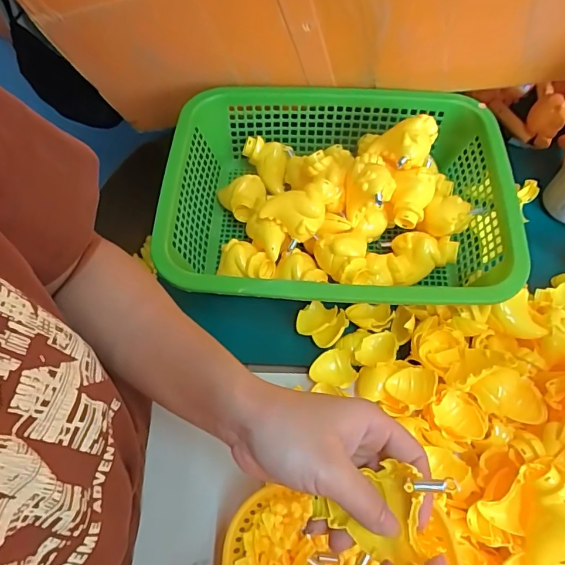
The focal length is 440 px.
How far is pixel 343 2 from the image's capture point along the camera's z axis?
0.41m

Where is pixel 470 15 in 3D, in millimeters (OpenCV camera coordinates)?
(178, -253, 416)

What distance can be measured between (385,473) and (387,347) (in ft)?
0.58

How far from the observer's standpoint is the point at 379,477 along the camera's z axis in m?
0.27

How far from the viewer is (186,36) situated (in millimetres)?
469

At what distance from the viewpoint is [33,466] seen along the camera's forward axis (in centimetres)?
21.3

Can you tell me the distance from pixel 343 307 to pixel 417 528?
247mm

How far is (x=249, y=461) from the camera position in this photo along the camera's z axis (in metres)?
0.27

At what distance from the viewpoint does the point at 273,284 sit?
39.4 centimetres

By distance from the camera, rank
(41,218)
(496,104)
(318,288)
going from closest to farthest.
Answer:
1. (41,218)
2. (318,288)
3. (496,104)

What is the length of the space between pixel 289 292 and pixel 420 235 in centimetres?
17.1

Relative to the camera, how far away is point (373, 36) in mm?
450

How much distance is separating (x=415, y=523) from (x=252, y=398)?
0.11 metres

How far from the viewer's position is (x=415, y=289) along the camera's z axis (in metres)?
0.39

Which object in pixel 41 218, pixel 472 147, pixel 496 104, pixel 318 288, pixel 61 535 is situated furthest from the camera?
pixel 496 104

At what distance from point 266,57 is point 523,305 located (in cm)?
37.5

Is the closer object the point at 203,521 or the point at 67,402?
the point at 67,402

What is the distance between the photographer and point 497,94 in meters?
0.57

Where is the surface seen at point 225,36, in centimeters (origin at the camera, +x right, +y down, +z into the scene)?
(-6.0, -26.1, 46.5)

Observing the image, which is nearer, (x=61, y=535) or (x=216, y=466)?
(x=61, y=535)

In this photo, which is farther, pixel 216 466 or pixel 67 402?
pixel 216 466

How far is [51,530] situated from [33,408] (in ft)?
0.23

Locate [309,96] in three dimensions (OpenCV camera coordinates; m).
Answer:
(0.031, -0.215, 0.508)
